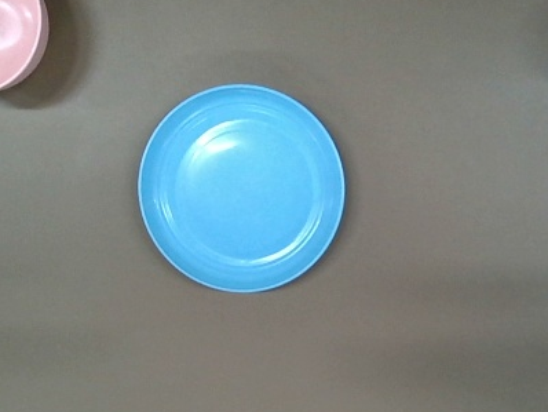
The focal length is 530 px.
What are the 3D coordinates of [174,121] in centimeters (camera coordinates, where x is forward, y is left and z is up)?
(52.1, 9.5, 7.9)

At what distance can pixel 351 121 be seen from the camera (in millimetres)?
530

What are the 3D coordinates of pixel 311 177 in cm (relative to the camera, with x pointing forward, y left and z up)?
(52.8, -3.7, 2.8)

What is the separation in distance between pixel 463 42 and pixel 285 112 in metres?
0.182

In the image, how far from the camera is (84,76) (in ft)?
1.773

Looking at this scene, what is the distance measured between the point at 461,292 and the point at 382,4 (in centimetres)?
29.3

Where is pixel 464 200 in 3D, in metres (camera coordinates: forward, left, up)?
(0.528, -0.190, 0.005)

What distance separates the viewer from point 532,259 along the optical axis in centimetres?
52.8

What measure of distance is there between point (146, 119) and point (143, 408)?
0.999ft

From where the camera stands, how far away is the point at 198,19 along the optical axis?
53.1 centimetres

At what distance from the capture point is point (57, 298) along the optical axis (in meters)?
0.557

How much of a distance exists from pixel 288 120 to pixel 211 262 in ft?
0.521

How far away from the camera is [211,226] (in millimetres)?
538

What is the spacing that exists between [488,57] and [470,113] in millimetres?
55

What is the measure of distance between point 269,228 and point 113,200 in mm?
161

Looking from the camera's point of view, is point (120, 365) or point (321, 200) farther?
point (120, 365)

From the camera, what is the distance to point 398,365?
0.542m

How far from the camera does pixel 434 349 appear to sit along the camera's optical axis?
539 mm

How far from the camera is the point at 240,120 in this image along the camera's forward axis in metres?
0.528
